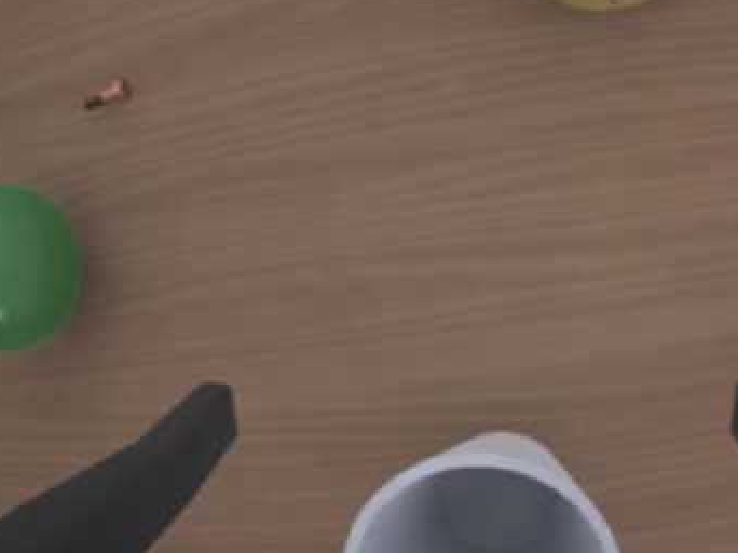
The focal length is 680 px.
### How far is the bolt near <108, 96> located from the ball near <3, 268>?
The distance is about 91 millimeters.

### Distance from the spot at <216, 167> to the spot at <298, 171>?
Approximately 35 millimeters.

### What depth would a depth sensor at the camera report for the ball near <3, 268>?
It's 220 millimeters away.

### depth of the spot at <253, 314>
The camera is 255 millimeters from the spot at <253, 314>.

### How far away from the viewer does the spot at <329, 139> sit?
The depth is 252 millimeters.

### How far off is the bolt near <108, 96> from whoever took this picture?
About 272 millimeters.

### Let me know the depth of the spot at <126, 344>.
Roughly 269 millimeters from the viewpoint.

